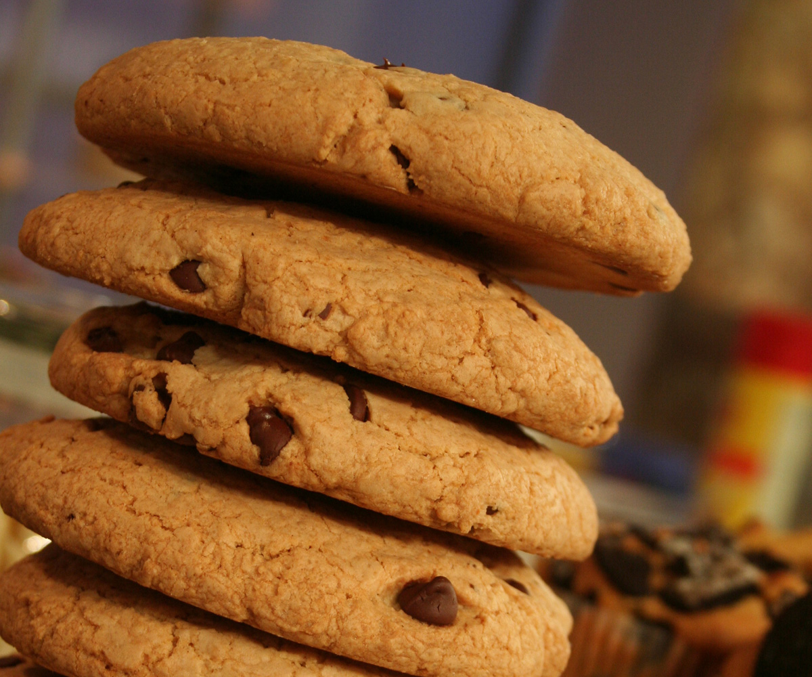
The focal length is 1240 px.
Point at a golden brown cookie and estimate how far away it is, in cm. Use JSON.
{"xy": [392, 150], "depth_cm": 18.4}
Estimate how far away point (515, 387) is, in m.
0.190
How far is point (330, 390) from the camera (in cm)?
19.2
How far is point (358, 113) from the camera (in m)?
0.184
